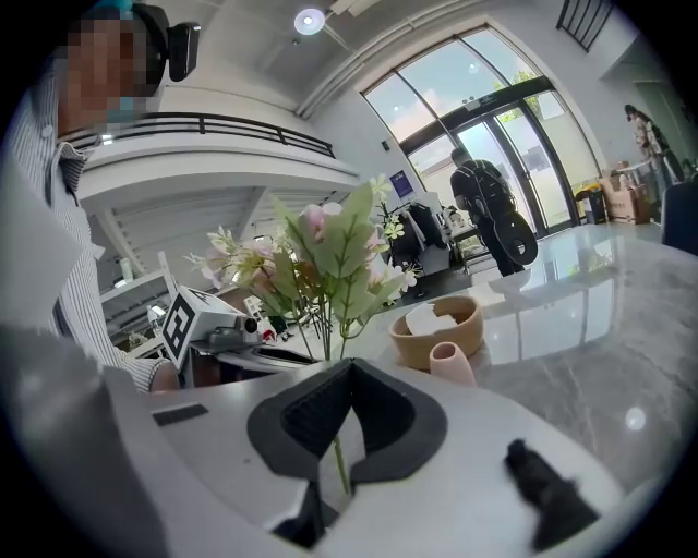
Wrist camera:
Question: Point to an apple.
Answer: apple not visible

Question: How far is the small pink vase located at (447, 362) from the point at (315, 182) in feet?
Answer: 9.4 ft

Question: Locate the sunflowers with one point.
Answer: not in view

